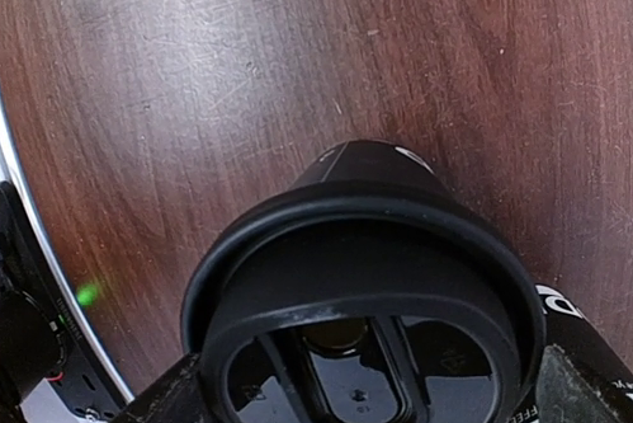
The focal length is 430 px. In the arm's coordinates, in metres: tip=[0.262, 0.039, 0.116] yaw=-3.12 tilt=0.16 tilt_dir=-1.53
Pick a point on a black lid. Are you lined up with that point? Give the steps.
Black lid: pixel (360, 335)
Going straight down, the gripper lands at: (379, 380)
Error right in the picture ≈ -0.004 m
Error up in the picture ≈ 0.020 m
Picture right, in the arm's axes = (cos(yaw), sin(yaw)) = (cos(-3.12), sin(-3.12)) = (-1.000, -0.022)
Picture up, in the arm's axes = (-sin(yaw), cos(yaw)) = (0.022, -1.000)
Move = error right × picture right + error up × picture up = -0.004 × (-1.000, -0.022) + 0.020 × (0.022, -1.000) = (0.004, -0.020) m
New position = tip + move = (0.262, 0.039) + (0.004, -0.020) = (0.266, 0.019) m
Distance to move = √(0.004² + (-0.020)²) = 0.02040 m
Lined up (within 0.02 m)? 0.02040 ≥ 0.02, so no
